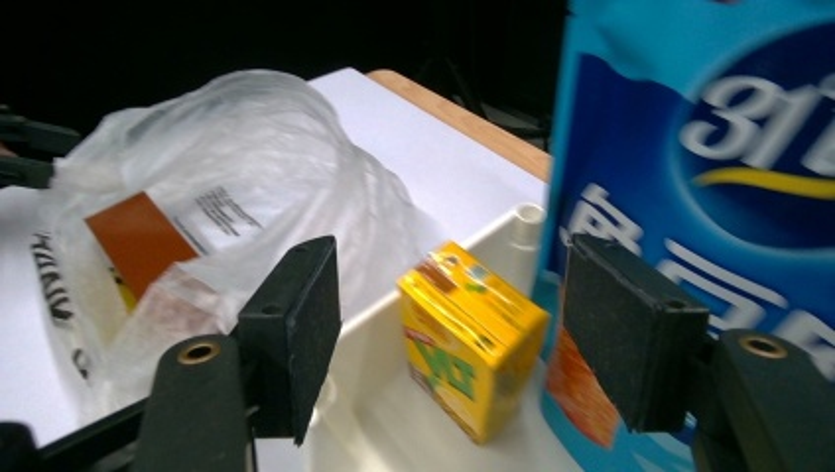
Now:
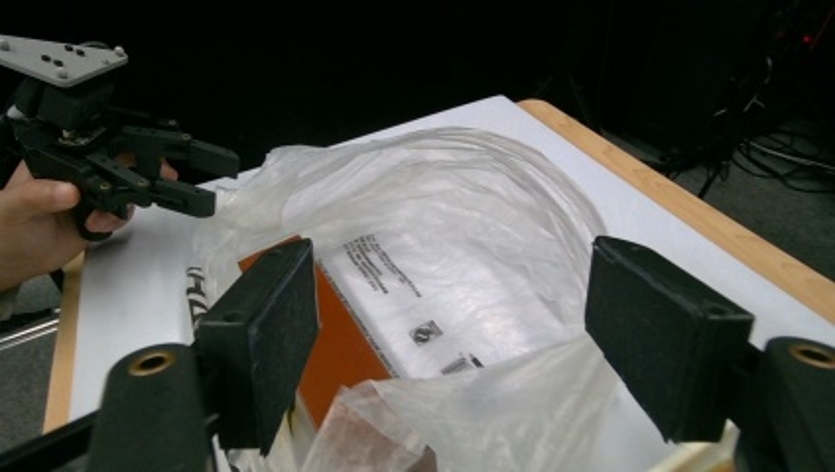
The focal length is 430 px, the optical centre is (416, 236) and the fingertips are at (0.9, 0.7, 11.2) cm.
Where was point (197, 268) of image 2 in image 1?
[43, 230]
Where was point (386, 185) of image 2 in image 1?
[215, 136]
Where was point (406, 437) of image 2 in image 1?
[217, 306]
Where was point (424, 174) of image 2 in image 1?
[246, 123]
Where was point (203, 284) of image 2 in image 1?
[50, 241]
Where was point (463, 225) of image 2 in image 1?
[298, 169]
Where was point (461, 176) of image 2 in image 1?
[278, 120]
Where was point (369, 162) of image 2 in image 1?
[193, 116]
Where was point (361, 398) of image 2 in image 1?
[173, 279]
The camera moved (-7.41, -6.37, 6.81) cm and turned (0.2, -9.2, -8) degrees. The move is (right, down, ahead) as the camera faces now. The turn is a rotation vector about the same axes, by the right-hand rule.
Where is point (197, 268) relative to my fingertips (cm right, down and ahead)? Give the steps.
In image 1: (43, 230)
Lens distortion: small
Without the rotation = (43, 230) rotated by (-0.2, 9.2, 8) degrees = (154, 190)
Parallax in y = 190 - 268 = -78 px
Pixels from centre = 190 - 236 = -46 px
Depth = (focal length * move down - pixels from centre * move ahead) / parallax = (430 * (-6.37) - (-46) * 6.81) / (-78) = (-2739.1 - (-313.26)) / (-78) = -2425.84 / (-78) = 31.1 cm
Right of the camera = (x - centre x) * depth / focal length = (197 - 416) * 31.1 / 430 = -15.8 cm
Down from the camera = (y - centre y) * depth / focal length = (268 - 236) * 31.1 / 430 = 2.3 cm
From the fingertips = (right, down, depth) - fingertips = (-15.8, 2.3, 31.1) - (0.9, 0.7, 11.2) = (-16.7, 1.6, 19.9) cm
Between the fingers? no
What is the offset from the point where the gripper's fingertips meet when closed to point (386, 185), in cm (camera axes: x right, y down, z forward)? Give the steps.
In image 1: (215, 136)
Lens distortion: small
Without the rotation = (215, 136) rotated by (-0.2, 9.2, 8) degrees = (308, 122)
Parallax in x = 308 - 386 = -78 px
Pixels from centre = 308 - 416 = -108 px
Depth = (focal length * move right - pixels from centre * move ahead) / parallax = (430 * (-7.41) - (-108) * 6.81) / (-78) = (-3186.3 - (-735.48)) / (-78) = -2450.82 / (-78) = 31.4 cm
Right of the camera = (x - centre x) * depth / focal length = (386 - 416) * 31.4 / 430 = -2.2 cm
Down from the camera = (y - centre y) * depth / focal length = (185 - 236) * 31.4 / 430 = -3.7 cm
From the fingertips = (right, down, depth) - fingertips = (-2.2, -3.7, 31.4) - (0.9, 0.7, 11.2) = (-3.1, -4.4, 20.2) cm
Between the fingers? no
